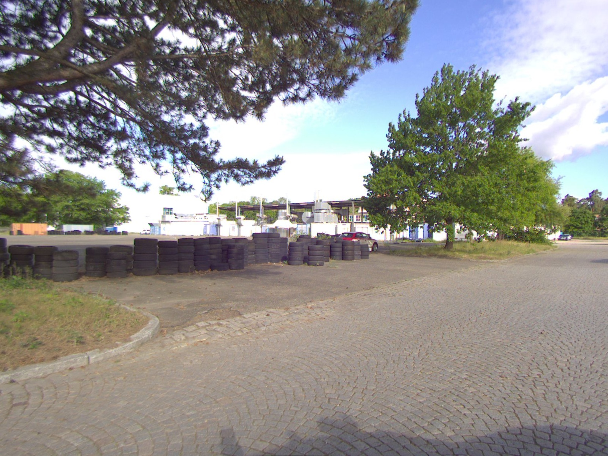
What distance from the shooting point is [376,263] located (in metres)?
16.0

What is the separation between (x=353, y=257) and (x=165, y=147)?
11.9 metres

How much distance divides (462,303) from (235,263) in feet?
27.8

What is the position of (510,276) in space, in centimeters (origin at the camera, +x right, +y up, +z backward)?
(688, -154, -1264)

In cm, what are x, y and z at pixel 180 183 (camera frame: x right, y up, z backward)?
(-305, 105, -911)

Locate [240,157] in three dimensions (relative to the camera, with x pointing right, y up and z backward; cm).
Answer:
(-163, 176, -961)

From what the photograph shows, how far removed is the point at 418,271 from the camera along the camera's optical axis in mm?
13557

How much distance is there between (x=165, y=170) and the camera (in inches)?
344

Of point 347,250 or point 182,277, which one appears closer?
point 182,277

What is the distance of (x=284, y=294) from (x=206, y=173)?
345cm

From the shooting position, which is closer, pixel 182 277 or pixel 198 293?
pixel 198 293

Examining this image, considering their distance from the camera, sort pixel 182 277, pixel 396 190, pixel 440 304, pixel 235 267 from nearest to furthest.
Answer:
pixel 440 304 → pixel 182 277 → pixel 235 267 → pixel 396 190

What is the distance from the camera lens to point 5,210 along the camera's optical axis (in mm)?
11002

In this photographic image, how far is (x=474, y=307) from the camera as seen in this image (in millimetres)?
7460

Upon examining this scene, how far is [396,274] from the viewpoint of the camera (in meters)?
12.4

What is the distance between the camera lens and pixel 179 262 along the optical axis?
12884 millimetres

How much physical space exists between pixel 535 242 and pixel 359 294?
36729mm

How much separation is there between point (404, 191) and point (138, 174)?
17.2 metres

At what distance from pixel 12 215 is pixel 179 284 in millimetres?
6066

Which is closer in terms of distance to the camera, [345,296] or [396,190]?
[345,296]

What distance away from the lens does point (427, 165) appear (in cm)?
2443

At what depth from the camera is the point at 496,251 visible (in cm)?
2349

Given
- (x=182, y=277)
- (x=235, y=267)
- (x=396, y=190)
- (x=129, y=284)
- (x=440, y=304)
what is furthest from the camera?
(x=396, y=190)
